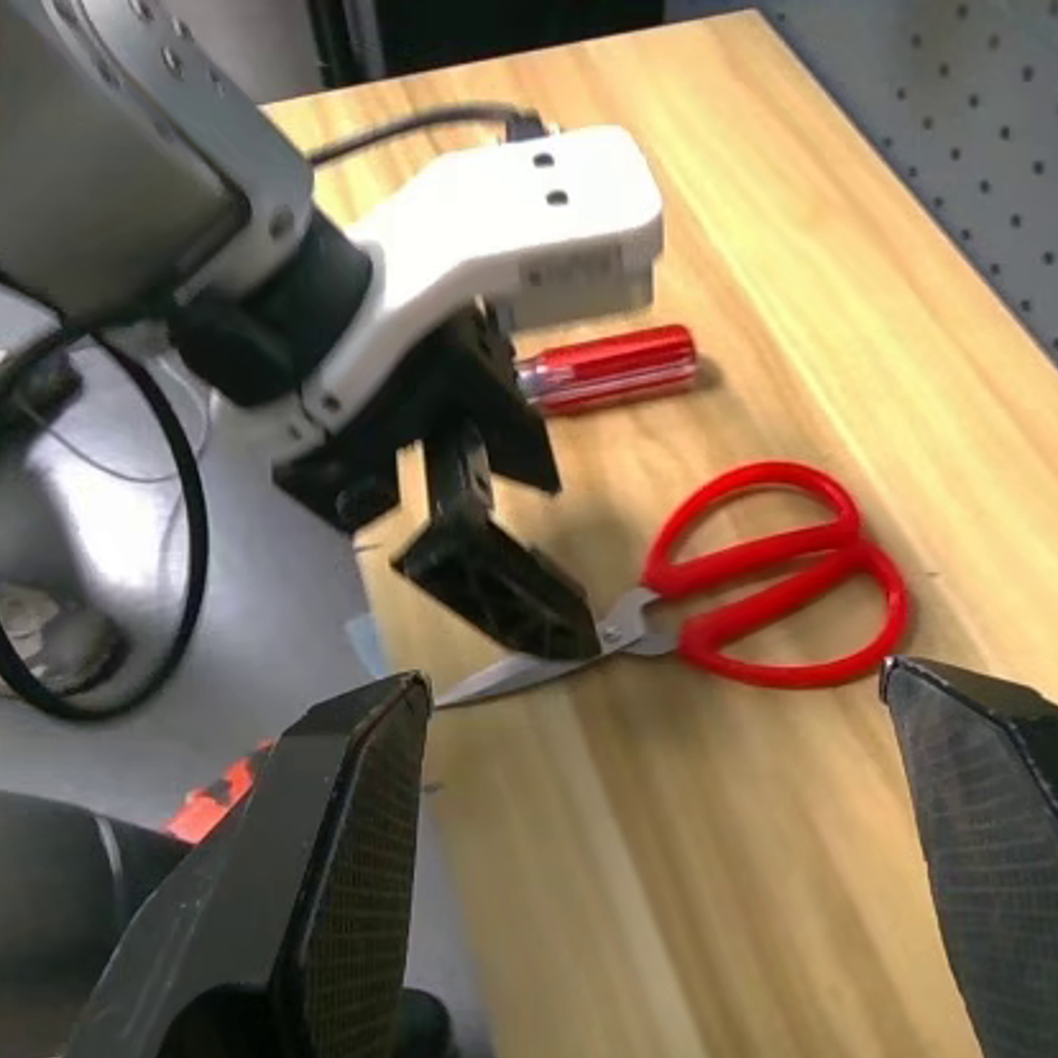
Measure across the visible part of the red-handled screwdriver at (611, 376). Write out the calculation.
Physical span ~ 2.5 cm
Opposite edges: (603, 339), (617, 404)
Apparent span = sqrt((617 - 603)**2 + (404 - 339)**2) = 66 px
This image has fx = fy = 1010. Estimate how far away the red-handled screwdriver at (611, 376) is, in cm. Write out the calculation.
Distance = focal length * physical span / apparent span = 1010 * 2.5 / 66 = 38.3 cm
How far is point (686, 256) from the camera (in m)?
0.445
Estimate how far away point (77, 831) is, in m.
0.392
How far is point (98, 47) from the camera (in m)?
0.185
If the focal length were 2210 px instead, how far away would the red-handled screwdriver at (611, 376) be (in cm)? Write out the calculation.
Distance = focal length * physical span / apparent span = 2210 * 2.5 / 66 = 83.7 cm
